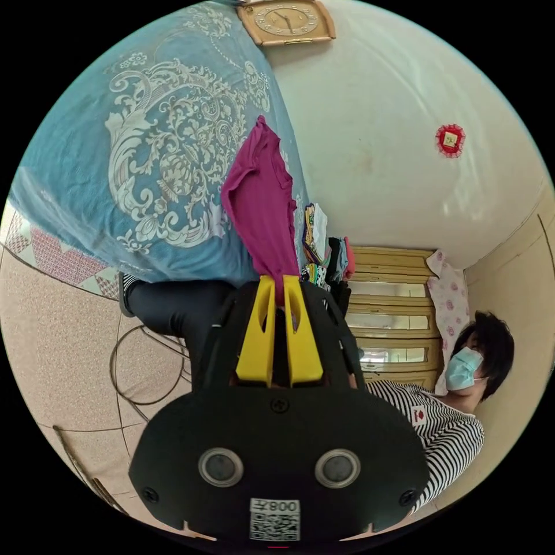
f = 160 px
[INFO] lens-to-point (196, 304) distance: 0.4 metres.
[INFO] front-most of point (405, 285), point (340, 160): Point (340, 160).
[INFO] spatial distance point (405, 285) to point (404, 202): 1.3 metres.
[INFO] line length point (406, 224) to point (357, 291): 1.2 metres.
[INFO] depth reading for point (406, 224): 1.8 metres.
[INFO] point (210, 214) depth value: 0.4 metres.
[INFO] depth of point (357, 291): 2.4 metres.
